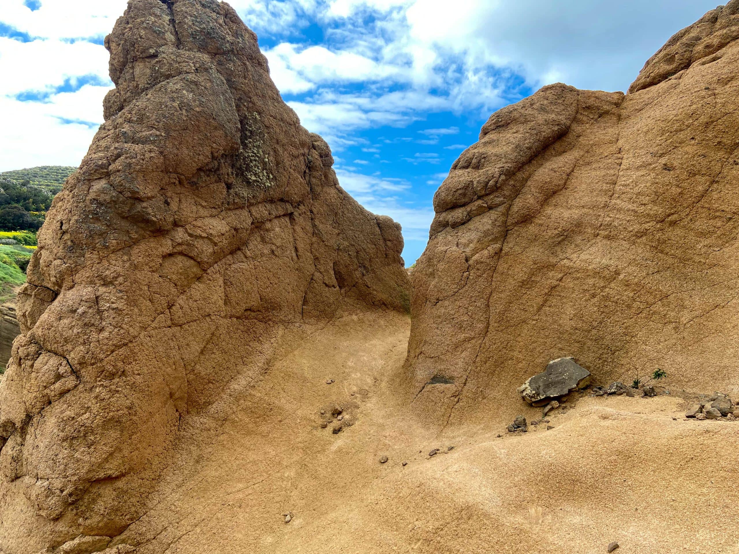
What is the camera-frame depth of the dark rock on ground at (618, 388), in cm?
589.1
